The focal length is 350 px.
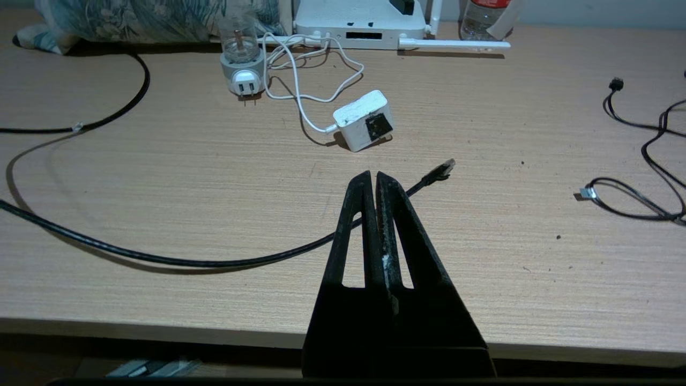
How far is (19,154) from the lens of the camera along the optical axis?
40.3 cm

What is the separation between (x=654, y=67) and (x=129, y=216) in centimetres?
75.7

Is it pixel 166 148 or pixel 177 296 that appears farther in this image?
pixel 166 148

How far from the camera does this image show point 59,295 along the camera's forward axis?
0.969 feet

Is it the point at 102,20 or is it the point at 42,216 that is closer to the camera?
the point at 42,216

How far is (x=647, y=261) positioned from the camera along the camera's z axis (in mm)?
313

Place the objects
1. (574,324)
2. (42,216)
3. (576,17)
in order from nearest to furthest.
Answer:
1. (574,324)
2. (42,216)
3. (576,17)

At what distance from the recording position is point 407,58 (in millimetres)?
537

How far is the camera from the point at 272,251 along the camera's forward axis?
321 millimetres

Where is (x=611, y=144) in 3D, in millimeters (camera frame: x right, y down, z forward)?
(325, -64, 417)

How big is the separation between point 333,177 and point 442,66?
0.917 feet

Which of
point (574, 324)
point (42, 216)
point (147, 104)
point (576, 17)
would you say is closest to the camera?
point (574, 324)

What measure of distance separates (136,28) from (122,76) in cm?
8.5

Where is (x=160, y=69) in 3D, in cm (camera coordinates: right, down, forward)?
(-26.7, -18.8, 51.5)

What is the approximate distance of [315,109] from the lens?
0.454 meters

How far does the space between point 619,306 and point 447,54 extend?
1.362ft

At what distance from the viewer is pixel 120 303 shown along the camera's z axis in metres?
0.291

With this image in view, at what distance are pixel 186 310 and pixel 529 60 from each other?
0.580 m

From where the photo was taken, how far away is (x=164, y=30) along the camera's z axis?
53.0 cm

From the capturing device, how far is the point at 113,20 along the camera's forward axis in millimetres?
516

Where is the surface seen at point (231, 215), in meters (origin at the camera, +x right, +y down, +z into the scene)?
(-0.110, 0.018, 0.348)

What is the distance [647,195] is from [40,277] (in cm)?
59.5
